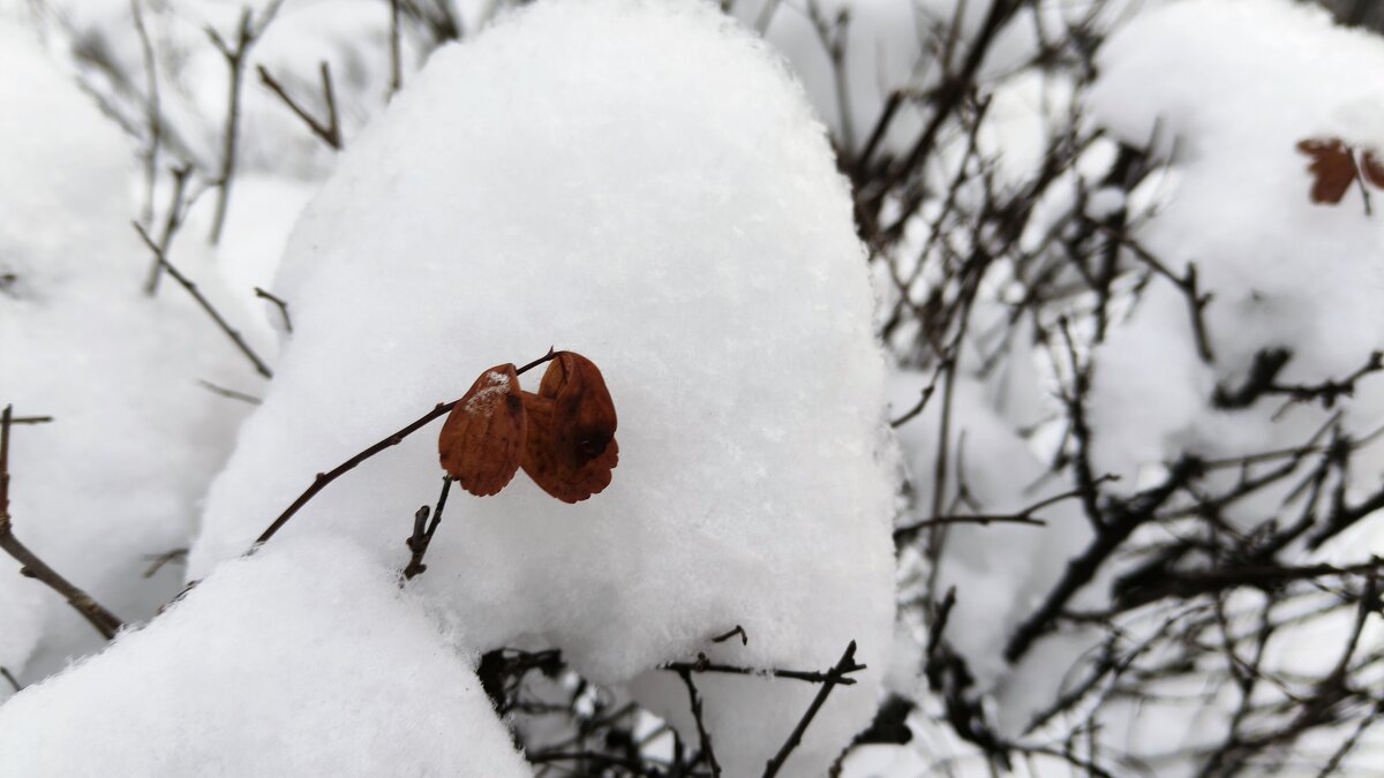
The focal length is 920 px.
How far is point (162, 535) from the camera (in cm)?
25.8
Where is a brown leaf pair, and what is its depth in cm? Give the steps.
Position in the image: (534, 431)
Opposite edges: (437, 443), (615, 421)
Apparent span = sqrt((615 - 437)^2 + (443 - 421)^2) = 179 px
Actual span ≈ 3.5 cm
Distance = focal length * actual span / apparent span = 920 * 3.5 / 179 = 18.0 cm
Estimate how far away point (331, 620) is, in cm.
17.8
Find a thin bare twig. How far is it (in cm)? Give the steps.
Position in the image: (367, 455)
Opposite edges: (250, 548), (549, 348)
Apparent span = sqrt((549 - 250)^2 + (548 - 348)^2) = 360 px
Actual span ≈ 7.0 cm
Distance = focal length * actual span / apparent span = 920 * 7.0 / 360 = 17.9 cm
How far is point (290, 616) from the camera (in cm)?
17.6
